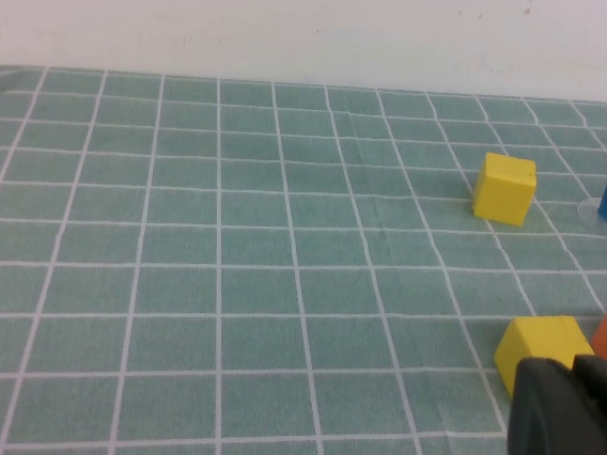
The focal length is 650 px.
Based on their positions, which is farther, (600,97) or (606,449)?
(600,97)

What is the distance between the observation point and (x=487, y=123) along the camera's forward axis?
60.4 centimetres

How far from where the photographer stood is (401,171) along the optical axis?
0.523m

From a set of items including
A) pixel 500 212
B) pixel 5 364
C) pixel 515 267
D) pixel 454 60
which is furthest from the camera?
pixel 454 60

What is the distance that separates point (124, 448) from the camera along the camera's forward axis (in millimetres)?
307

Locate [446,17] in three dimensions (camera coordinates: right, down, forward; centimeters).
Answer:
(13.1, -19.3, 60.1)

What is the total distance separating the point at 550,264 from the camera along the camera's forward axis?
448mm

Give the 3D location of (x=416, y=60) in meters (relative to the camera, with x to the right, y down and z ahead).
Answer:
(0.108, -0.160, 0.625)

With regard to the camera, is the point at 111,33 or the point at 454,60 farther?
the point at 454,60

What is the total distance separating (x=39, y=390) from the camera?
327mm

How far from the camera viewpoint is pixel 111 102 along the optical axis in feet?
1.822

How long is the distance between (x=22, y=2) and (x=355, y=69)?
0.967 ft

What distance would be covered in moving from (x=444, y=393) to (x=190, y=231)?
0.194 meters

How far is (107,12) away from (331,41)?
0.650 feet

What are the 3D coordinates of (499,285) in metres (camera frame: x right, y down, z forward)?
(0.129, 0.038, 0.424)

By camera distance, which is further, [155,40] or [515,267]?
[155,40]

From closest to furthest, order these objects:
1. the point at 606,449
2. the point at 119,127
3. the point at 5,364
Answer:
the point at 606,449
the point at 5,364
the point at 119,127

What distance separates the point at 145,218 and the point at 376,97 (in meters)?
0.277

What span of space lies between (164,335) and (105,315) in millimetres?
36

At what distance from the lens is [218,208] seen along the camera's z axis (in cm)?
45.7

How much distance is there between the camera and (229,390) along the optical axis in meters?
0.338

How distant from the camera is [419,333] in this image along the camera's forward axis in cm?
38.3

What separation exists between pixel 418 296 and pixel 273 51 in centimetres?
30.3
